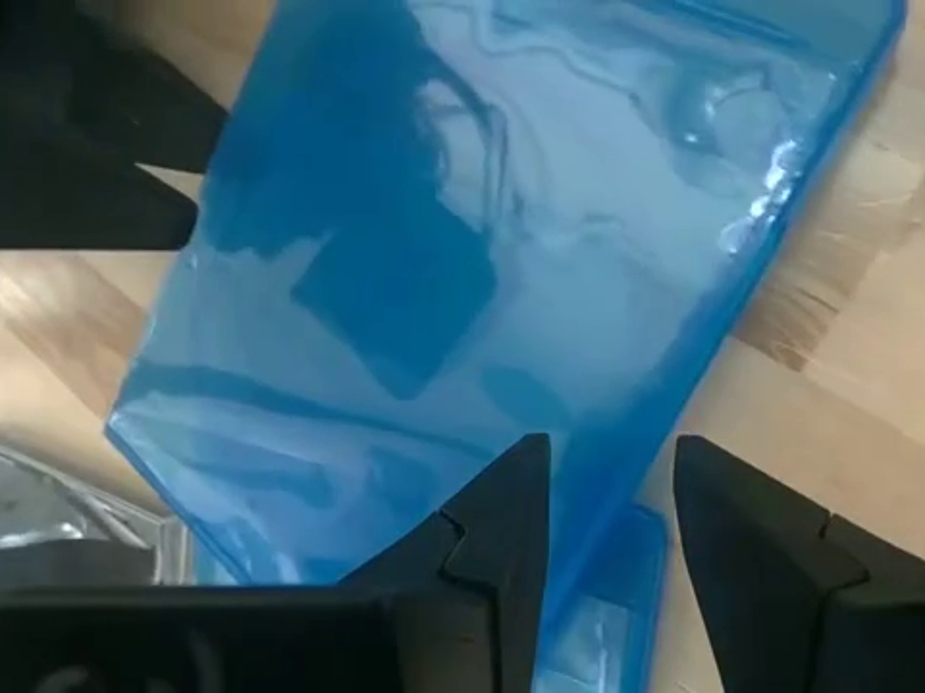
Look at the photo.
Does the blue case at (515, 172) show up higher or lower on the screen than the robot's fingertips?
In the camera image, the blue case at (515, 172) appears higher than the robot's fingertips.
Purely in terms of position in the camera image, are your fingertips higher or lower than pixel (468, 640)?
In the camera image, the fingertips appear higher than pixel (468, 640).
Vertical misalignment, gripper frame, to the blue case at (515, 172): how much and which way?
That's 4.4cm up, gripper frame.
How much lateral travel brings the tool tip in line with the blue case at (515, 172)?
For the blue case at (515, 172): 1.9cm left.
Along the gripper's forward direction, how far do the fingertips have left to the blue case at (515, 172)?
5.0cm along the approach axis.
